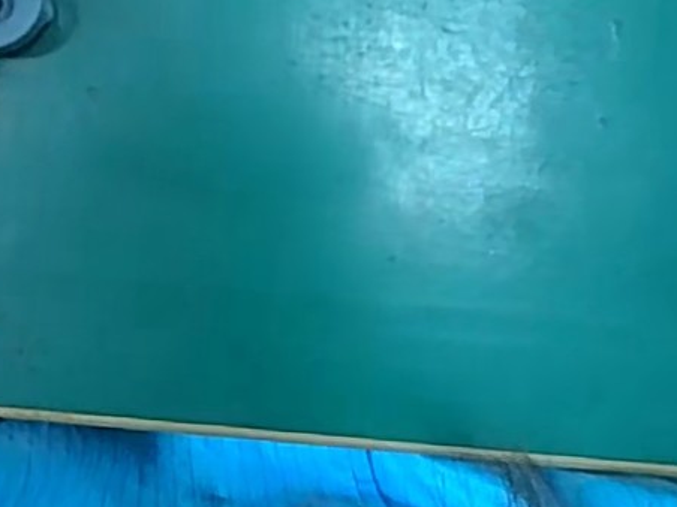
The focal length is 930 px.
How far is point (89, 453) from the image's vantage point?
266mm

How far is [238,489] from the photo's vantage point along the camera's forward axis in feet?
0.901

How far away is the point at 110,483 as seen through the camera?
267 mm

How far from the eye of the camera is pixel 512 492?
261mm

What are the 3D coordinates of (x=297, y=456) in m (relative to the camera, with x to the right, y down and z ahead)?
(-0.013, 0.063, 0.290)

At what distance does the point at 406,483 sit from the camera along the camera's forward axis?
27.8 centimetres

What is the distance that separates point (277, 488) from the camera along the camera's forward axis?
0.277m

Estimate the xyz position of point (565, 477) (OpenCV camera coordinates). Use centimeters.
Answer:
(6.3, 6.2, 26.9)

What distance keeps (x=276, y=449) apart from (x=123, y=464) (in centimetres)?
4.8

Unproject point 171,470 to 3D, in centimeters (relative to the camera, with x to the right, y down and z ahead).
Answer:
(-5.2, 6.7, 28.5)

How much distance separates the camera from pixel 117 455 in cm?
27.6

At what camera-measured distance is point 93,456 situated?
268mm

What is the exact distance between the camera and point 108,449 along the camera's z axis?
0.274 m
